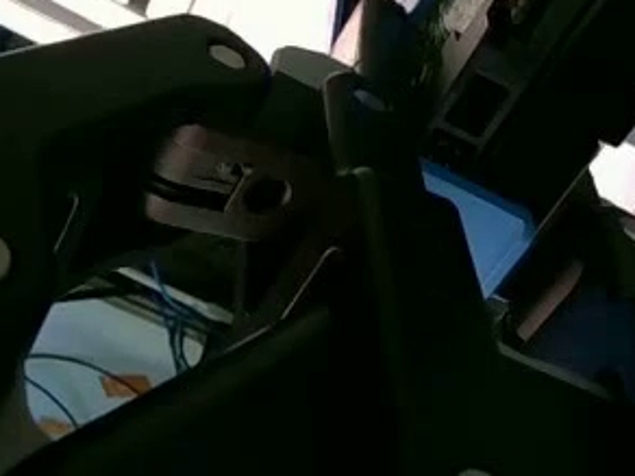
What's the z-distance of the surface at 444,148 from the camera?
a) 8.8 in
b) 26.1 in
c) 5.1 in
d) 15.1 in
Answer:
c
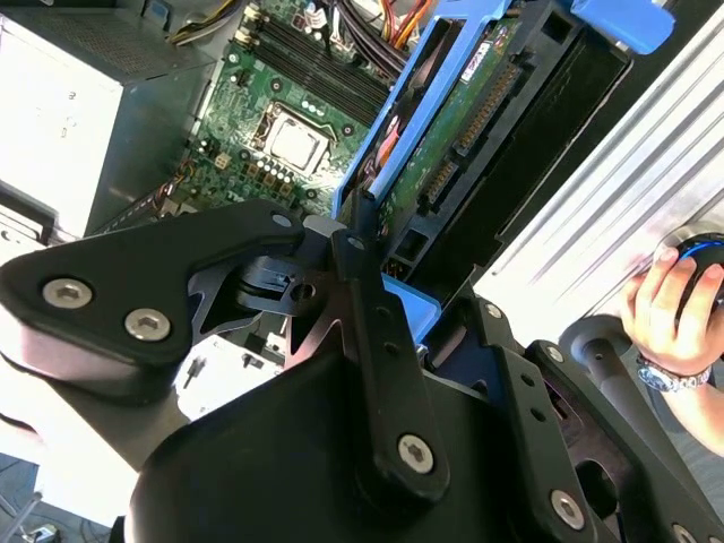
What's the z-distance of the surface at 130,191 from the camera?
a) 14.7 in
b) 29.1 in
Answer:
a
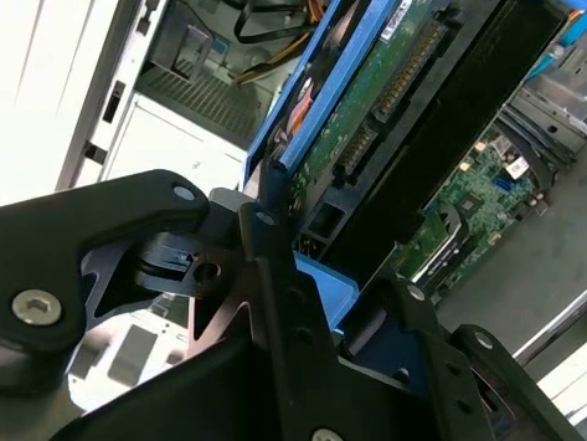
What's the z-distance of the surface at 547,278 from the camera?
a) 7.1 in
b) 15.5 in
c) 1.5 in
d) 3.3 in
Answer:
b
